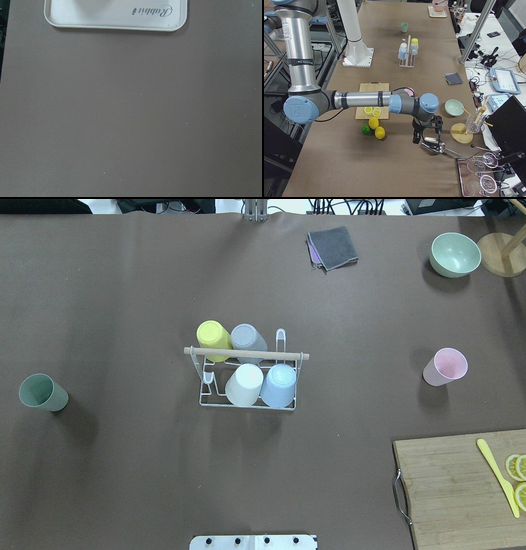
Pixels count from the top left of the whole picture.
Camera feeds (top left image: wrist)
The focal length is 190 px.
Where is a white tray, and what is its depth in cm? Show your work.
Pixel: (114, 18)
Edge pixels: (44, 15), (186, 15)
Apparent size = 186 − 44 = 142 px
Physical size ≈ 30.6 cm
Distance = focal length × physical size / apparent size = 190 × 30.6 / 142 = 40.9 cm
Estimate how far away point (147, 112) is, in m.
0.398
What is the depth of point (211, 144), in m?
0.392
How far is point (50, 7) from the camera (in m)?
0.414
